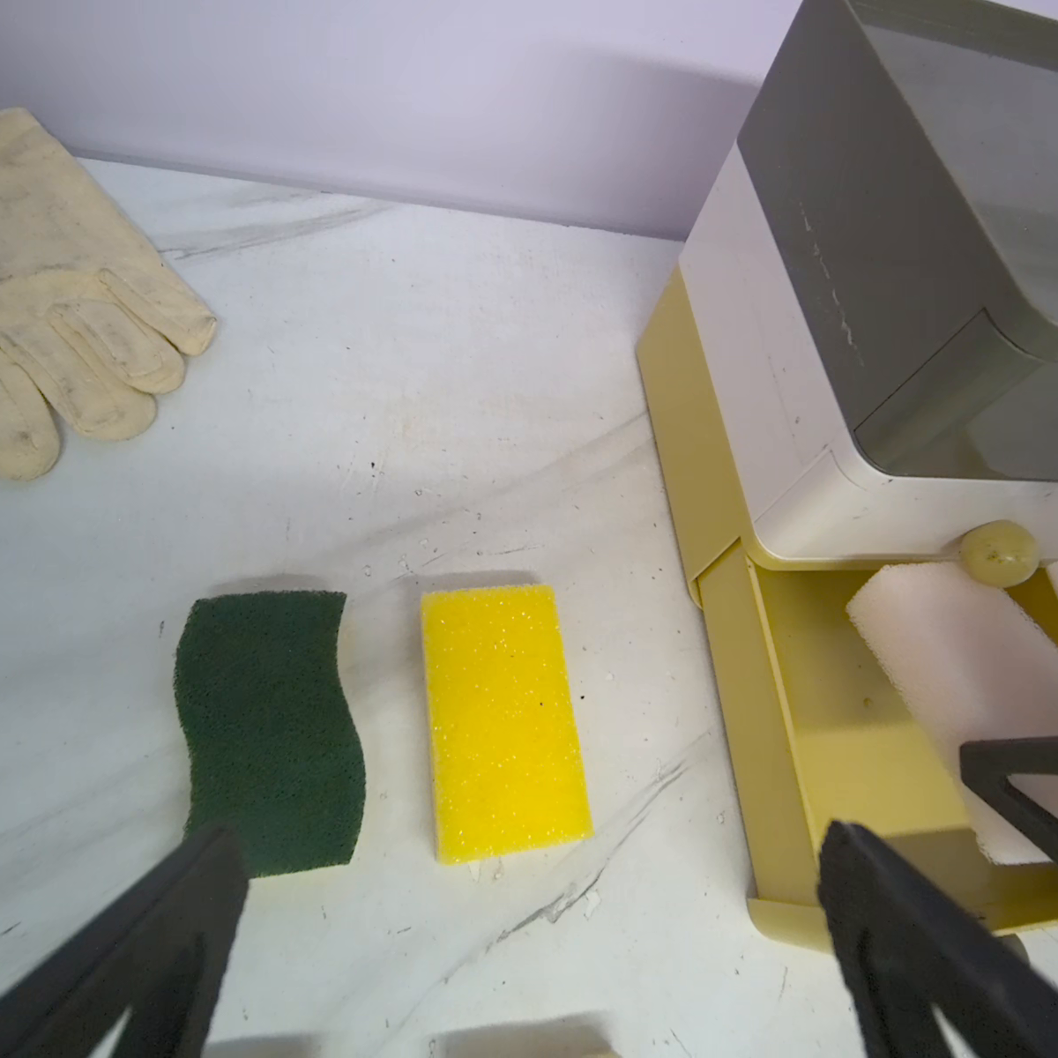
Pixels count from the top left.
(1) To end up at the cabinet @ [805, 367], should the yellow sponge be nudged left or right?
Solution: right
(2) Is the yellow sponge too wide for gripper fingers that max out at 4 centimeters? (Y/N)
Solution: Y
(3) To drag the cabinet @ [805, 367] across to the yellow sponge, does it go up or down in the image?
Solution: down
